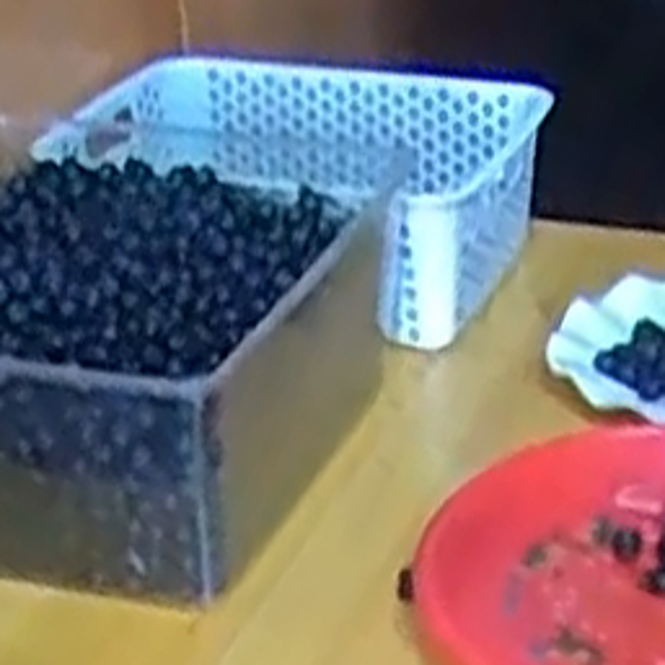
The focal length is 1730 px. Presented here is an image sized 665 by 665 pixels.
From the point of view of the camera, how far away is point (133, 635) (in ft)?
2.88

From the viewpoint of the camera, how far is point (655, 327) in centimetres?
106.5

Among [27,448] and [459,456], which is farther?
[459,456]

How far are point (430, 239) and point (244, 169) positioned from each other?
4.79 inches

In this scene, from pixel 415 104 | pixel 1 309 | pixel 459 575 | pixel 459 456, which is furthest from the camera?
pixel 415 104

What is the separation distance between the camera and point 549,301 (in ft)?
3.95

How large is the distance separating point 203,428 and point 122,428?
0.167 feet

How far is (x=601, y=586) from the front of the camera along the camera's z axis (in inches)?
33.81

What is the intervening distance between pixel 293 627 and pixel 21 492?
0.15m

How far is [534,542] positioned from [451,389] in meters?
0.23

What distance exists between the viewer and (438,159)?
121.4 centimetres

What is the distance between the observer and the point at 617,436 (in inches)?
37.03

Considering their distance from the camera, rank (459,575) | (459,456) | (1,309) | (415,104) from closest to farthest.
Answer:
(459,575), (1,309), (459,456), (415,104)

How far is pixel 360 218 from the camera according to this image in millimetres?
1019

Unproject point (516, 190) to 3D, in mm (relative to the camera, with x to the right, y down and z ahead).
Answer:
(124, -96, 1163)

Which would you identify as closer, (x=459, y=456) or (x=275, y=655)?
(x=275, y=655)

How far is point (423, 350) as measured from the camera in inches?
42.97

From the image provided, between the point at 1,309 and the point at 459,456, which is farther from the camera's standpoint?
the point at 459,456

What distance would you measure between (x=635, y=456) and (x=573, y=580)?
106 mm

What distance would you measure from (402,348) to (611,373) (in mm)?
136

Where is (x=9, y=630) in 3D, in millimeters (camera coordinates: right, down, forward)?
(-164, 151, 886)

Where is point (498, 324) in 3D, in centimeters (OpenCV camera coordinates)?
(11.3, -0.5, 117.7)

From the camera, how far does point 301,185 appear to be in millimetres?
1035
